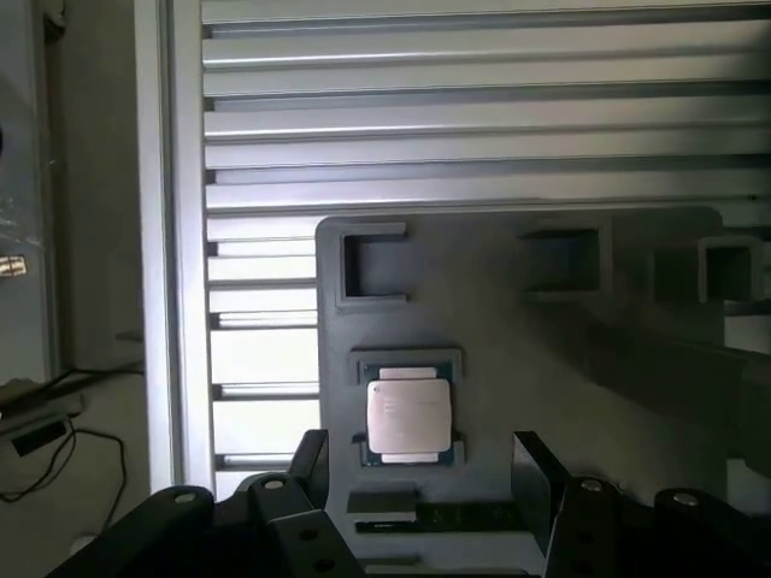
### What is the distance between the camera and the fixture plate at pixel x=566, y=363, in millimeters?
249 millimeters.

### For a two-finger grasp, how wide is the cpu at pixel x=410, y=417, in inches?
1.7 inches.

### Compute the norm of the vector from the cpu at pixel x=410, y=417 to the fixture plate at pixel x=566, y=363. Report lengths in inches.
3.5 inches.

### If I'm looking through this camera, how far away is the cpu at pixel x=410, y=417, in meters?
0.235 meters.

